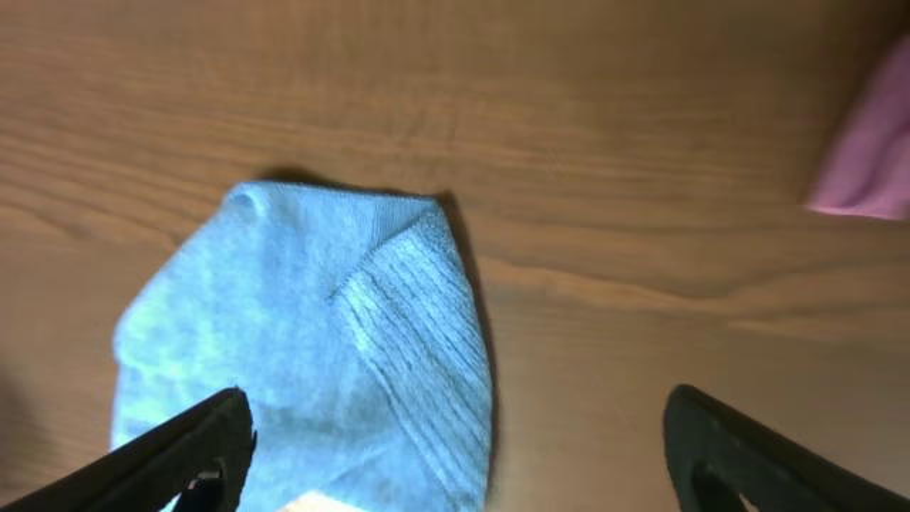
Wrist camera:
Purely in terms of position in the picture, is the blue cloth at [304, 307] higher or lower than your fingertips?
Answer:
Higher
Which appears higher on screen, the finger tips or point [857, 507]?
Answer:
The finger tips
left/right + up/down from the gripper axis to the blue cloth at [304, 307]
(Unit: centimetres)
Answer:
Left: 9.4 centimetres, down: 8.1 centimetres
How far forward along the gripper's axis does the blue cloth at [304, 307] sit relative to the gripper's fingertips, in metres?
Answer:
0.179 metres
